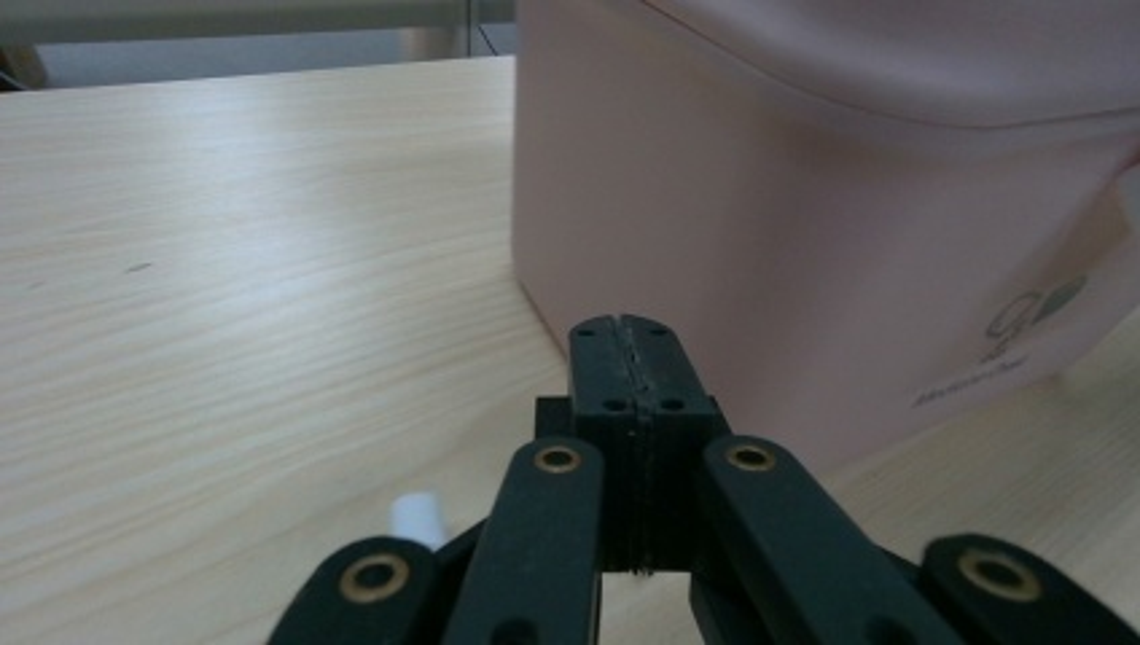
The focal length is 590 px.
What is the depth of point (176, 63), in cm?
194.9
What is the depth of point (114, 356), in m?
0.200
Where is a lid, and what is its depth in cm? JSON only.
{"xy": [963, 63], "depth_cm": 8.1}
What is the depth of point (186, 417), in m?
0.185
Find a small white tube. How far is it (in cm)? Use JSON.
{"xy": [412, 517], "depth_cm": 14.9}
